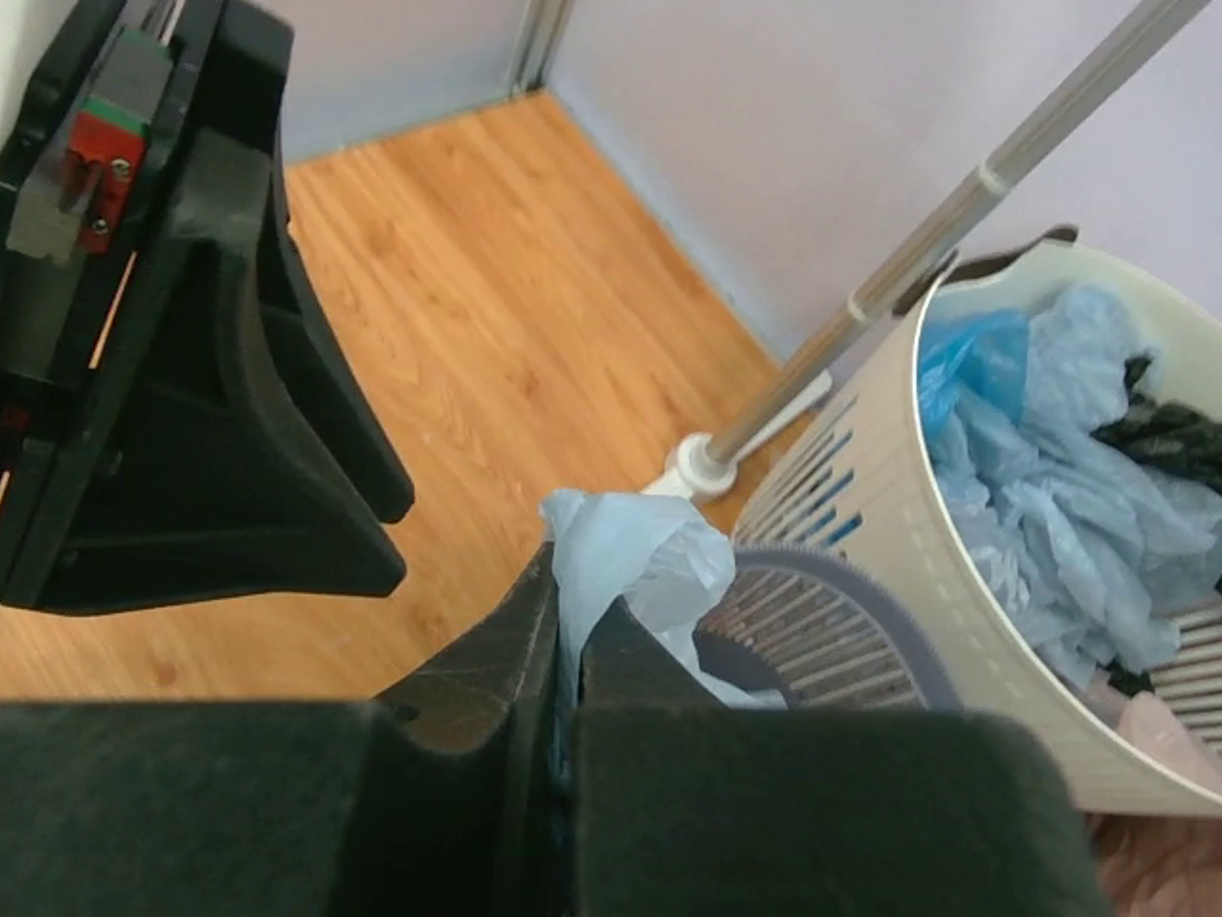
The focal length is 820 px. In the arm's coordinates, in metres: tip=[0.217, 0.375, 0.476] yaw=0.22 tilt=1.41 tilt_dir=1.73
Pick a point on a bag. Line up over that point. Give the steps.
Bag: pixel (634, 545)
Spot straight below the gripper: (572, 561)
Gap right in the picture ≈ 0.002 m
Gap up in the picture ≈ -0.008 m
Picture right, in the arm's axes = (cos(yaw), sin(yaw)) = (cos(0.22), sin(0.22)) = (0.976, 0.218)
Picture up, in the arm's axes = (-sin(yaw), cos(yaw)) = (-0.218, 0.976)
Move = gap right · picture right + gap up · picture up = 0.002 · (0.976, 0.218) + (-0.008) · (-0.218, 0.976) = (0.004, -0.007) m
New position = tip + move = (0.217, 0.375) + (0.004, -0.007) = (0.221, 0.368) m
Length of the move = √(0.004² + (-0.007)²) = 0.008 m
Lined up before the move (within 0.02 m)? 0.008 < 0.02, so yes
